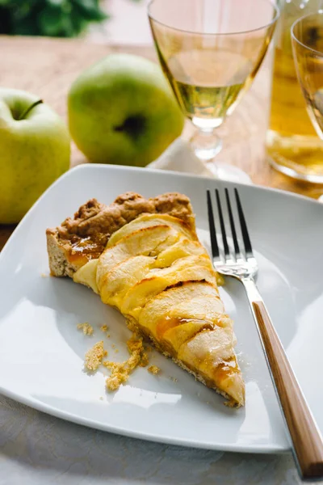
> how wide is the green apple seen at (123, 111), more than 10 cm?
no
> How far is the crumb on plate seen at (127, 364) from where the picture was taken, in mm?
I'd estimate 402 mm.
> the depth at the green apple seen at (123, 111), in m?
0.554 m from the camera.
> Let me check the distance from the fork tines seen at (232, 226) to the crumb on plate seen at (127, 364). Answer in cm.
Straight line: 10.9 cm.
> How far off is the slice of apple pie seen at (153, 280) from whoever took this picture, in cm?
Maybe 41.8 cm.
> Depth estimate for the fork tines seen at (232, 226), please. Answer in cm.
About 47.2 cm from the camera.
